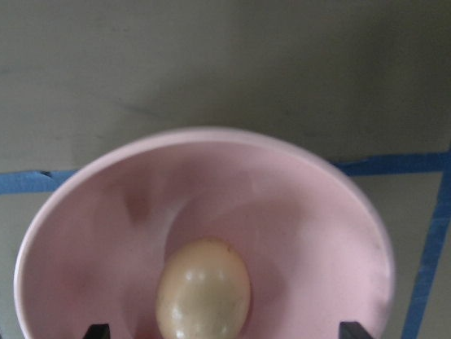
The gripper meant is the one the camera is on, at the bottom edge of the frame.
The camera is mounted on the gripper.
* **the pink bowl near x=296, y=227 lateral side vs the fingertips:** right
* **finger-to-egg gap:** 17 mm
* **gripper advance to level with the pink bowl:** 13 mm
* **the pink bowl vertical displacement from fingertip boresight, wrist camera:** 43 mm up
